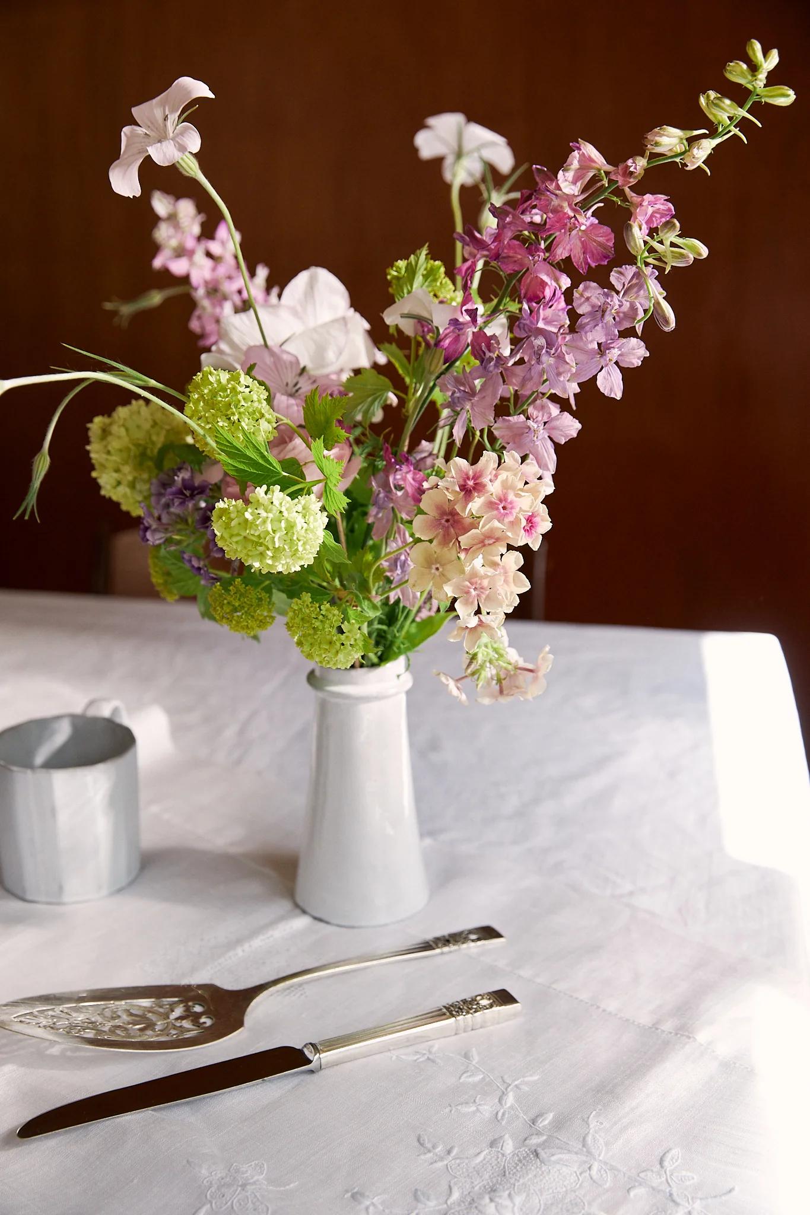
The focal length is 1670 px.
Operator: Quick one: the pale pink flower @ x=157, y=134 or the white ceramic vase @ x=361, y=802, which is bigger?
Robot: the white ceramic vase
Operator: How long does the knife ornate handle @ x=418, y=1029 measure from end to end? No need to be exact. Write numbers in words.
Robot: ten centimetres
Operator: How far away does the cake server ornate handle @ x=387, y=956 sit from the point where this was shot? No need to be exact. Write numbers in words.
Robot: eighty-seven centimetres
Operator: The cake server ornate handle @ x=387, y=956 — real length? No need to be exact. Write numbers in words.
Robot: fourteen centimetres
